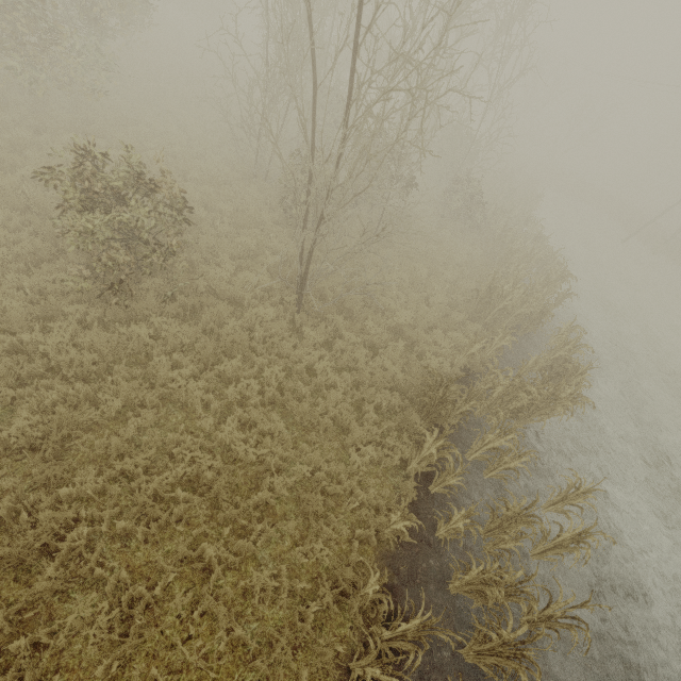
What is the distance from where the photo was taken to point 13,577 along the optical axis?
4.44m

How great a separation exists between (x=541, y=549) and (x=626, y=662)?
2.15 metres

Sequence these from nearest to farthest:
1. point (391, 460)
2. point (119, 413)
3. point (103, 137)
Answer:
point (119, 413) < point (391, 460) < point (103, 137)

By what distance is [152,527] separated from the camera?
16.0 ft

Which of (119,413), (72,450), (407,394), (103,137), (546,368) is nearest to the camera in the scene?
(72,450)

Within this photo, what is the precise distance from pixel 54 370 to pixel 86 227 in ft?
9.23

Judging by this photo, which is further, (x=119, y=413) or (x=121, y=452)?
(x=119, y=413)

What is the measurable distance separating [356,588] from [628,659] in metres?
5.37

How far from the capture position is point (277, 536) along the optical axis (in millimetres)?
5707

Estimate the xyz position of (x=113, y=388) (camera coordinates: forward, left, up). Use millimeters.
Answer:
(6453, 4305, -918)

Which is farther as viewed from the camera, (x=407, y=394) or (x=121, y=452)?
(x=407, y=394)

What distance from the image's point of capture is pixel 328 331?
9227mm

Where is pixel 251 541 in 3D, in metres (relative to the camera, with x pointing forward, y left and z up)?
(5.57, 1.45, -3.28)

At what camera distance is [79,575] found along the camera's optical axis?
15.3 feet

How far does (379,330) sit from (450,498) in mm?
4617

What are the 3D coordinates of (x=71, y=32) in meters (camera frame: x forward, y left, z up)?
(10.76, 8.49, 9.73)

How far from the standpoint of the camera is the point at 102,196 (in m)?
7.41

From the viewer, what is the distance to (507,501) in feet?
21.5

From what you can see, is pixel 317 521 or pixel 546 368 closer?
pixel 317 521

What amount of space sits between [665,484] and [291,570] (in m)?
11.3

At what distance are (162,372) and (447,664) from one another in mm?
6972

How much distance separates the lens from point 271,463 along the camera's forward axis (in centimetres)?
625

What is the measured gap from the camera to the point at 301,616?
5.09 m
